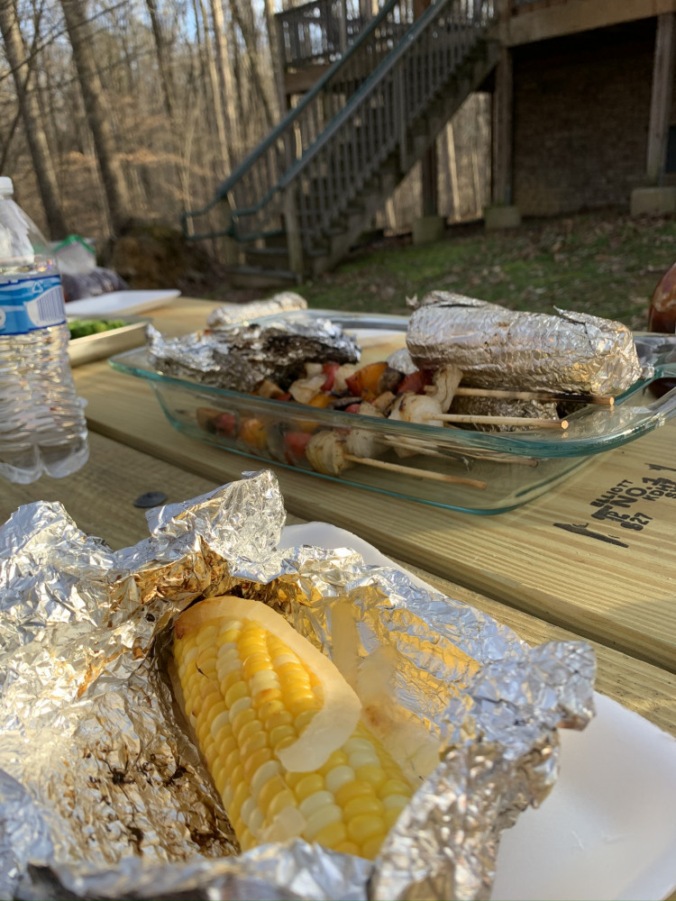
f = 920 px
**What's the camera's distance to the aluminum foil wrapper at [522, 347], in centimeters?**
64 cm

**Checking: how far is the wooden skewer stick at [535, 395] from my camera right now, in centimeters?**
65 cm

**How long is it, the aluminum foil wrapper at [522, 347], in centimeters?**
17 cm

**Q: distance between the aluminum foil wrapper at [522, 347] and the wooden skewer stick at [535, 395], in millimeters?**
35 mm

